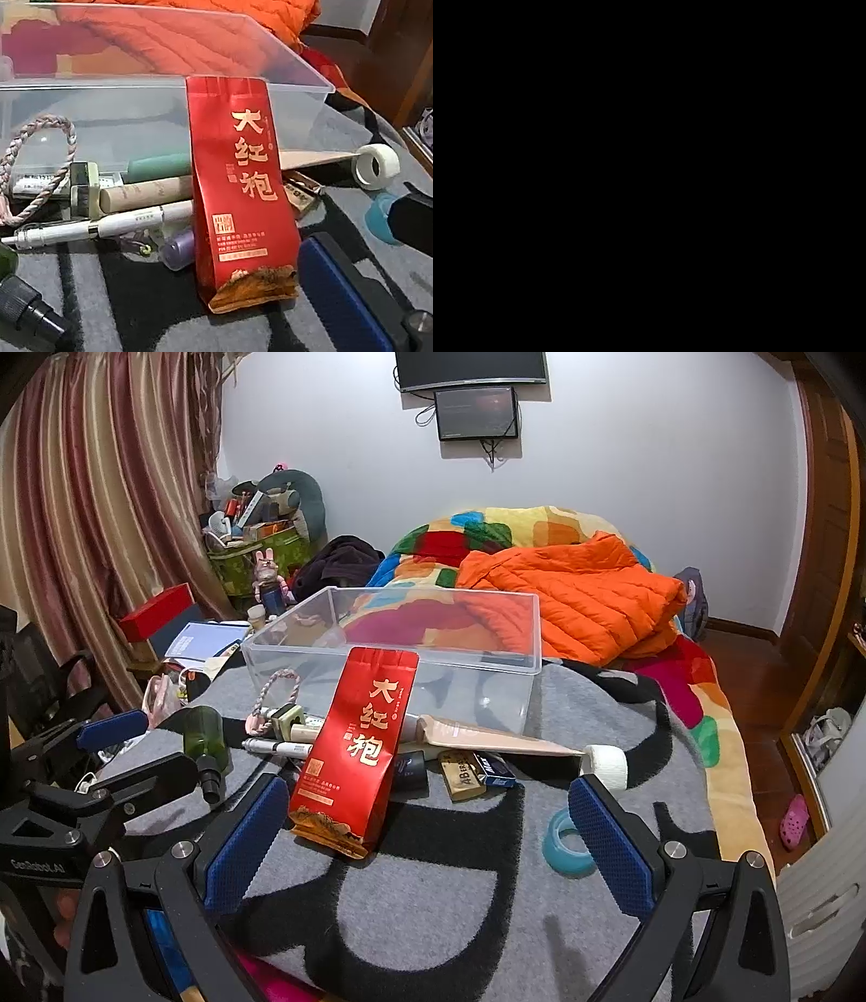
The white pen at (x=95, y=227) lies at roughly 20.7 centimetres from the camera.
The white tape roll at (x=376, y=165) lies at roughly 32.8 centimetres from the camera.
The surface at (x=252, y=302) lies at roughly 20.0 centimetres from the camera.
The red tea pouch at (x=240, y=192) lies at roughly 21.8 centimetres from the camera.
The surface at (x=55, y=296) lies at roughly 18.5 centimetres from the camera.
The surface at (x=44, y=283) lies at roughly 18.9 centimetres from the camera.
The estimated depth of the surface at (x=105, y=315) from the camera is 18.6 centimetres.
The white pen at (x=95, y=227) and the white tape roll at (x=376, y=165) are 24.1 centimetres apart.
